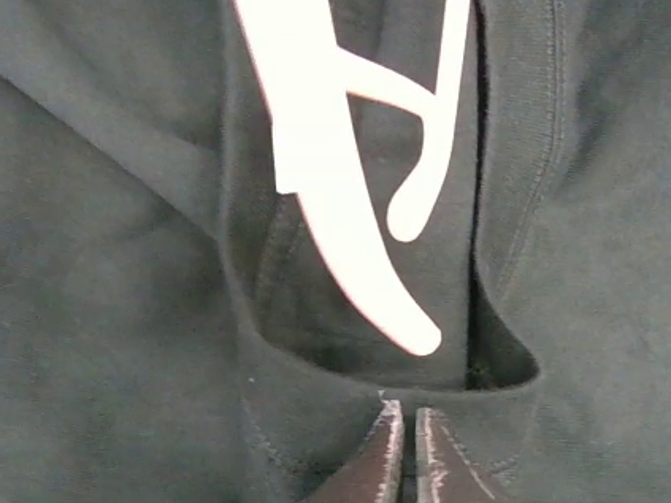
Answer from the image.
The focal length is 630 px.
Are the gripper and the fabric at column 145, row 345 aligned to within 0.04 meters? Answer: No.
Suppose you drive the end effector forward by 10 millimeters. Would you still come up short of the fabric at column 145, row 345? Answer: Yes.
